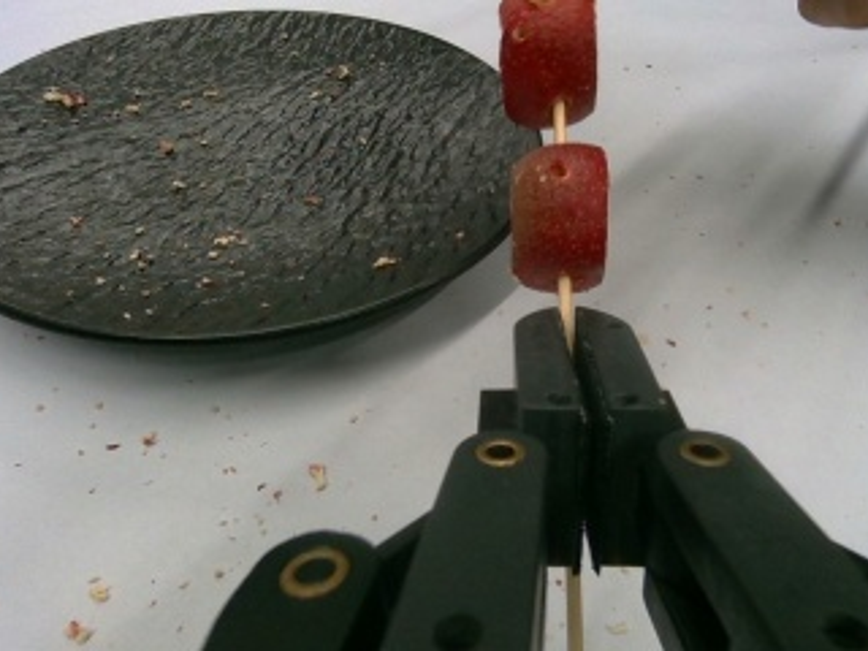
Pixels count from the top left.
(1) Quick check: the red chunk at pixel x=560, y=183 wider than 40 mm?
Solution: No
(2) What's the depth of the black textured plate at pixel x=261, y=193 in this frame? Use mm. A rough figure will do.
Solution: 211 mm
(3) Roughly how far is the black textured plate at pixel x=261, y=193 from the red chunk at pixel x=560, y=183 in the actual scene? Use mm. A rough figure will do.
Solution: 152 mm
